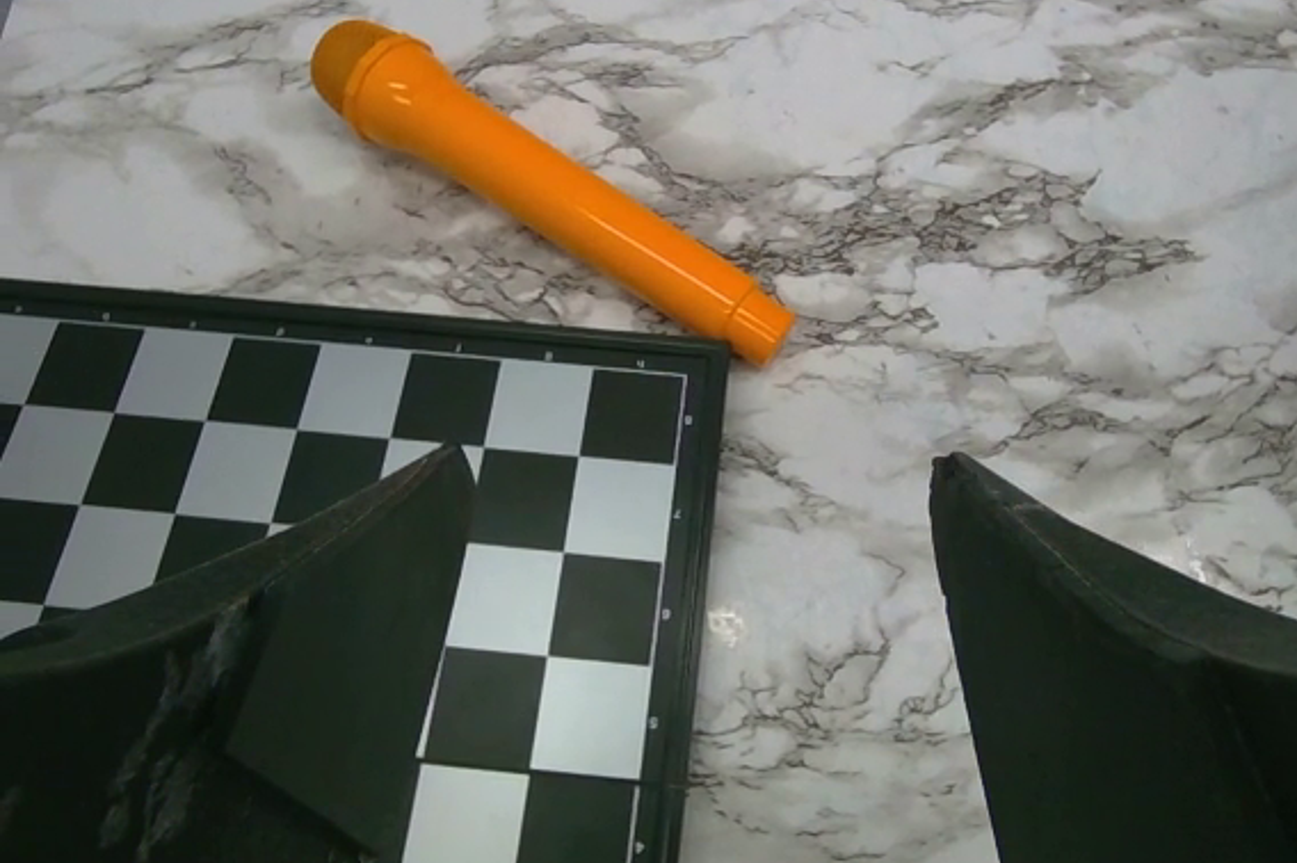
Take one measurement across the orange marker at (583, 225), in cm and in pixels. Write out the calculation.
Actual span ≈ 23.2 cm
Endpoints: (320, 37), (770, 359)
Span in the image = √((770 − 320)² + (359 − 37)²) = 553 px
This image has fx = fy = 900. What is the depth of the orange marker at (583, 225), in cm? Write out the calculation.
Depth = focal length × actual span / span in the image = 900 × 23.2 / 553 = 37.8 cm
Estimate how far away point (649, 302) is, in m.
0.361
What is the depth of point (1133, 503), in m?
0.345
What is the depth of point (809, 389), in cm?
36.2
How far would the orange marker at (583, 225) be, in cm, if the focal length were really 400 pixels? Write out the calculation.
Depth = focal length × actual span / span in the image = 400 × 23.2 / 553 = 16.8 cm
